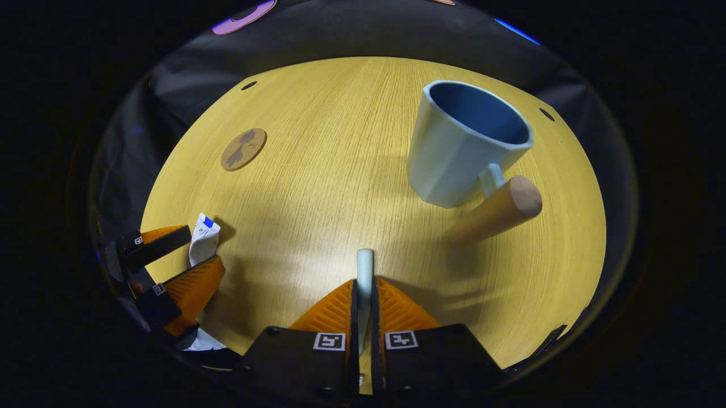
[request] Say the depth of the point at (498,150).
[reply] 69 millimetres.
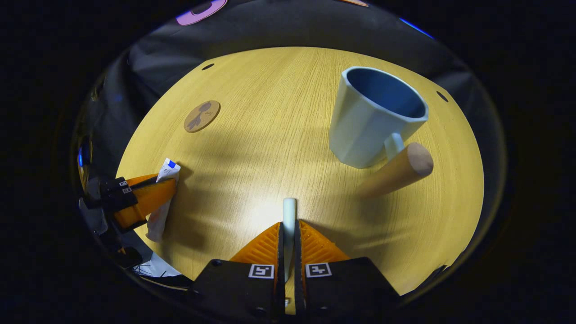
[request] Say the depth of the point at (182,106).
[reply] 256 millimetres.
